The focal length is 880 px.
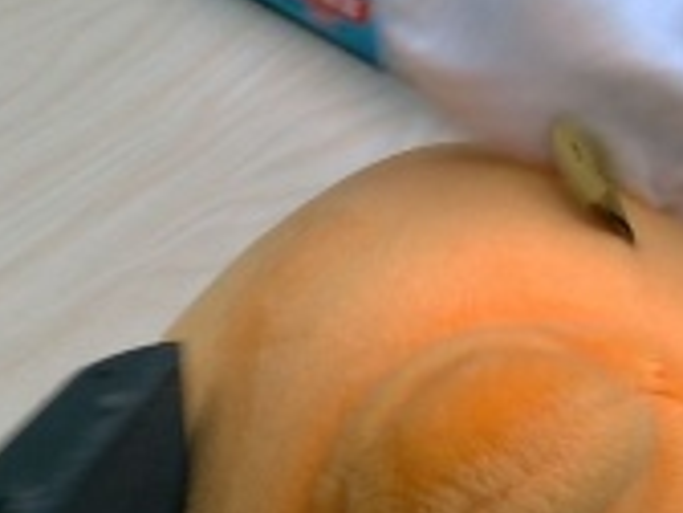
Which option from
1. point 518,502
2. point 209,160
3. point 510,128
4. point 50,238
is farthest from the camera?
point 209,160

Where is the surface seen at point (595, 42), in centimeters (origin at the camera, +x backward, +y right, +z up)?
(-9.7, 2.8, 2.4)

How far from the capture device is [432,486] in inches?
2.80

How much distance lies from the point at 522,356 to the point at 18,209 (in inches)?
9.10

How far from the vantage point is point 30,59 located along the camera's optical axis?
13.51 inches

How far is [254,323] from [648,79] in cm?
5.2

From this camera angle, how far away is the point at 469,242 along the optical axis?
89mm

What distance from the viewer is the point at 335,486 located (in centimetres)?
7.8

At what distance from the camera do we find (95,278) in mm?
255

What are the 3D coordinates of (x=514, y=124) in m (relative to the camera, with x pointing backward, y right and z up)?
(-0.094, 0.019, 0.014)

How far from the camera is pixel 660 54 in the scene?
9.6 centimetres

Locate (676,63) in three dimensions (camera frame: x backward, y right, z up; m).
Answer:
(-0.097, 0.037, 0.021)

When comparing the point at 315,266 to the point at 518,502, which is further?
the point at 315,266

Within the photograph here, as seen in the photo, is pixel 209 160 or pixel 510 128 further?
pixel 209 160

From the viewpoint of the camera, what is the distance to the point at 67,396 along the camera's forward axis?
0.082m

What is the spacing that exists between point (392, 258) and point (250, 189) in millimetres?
201

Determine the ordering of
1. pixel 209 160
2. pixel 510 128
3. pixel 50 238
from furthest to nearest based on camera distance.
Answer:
1. pixel 209 160
2. pixel 50 238
3. pixel 510 128

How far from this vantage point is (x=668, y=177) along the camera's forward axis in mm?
106

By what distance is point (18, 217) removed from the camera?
0.274m

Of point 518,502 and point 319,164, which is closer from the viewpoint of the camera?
point 518,502

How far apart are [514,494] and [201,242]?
207 millimetres

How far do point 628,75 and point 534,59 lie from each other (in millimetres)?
11

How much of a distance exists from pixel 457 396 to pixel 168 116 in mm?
261
